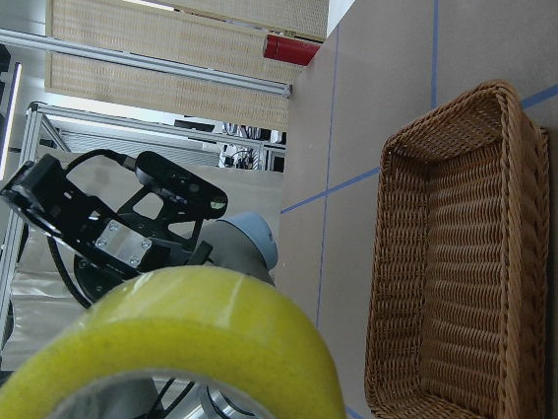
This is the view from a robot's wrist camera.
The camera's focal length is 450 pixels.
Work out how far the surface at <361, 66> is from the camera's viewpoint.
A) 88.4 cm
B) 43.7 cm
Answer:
A) 88.4 cm
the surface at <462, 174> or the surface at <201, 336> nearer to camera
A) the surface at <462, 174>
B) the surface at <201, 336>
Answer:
B) the surface at <201, 336>
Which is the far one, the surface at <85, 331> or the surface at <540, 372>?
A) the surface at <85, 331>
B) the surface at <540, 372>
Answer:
B) the surface at <540, 372>
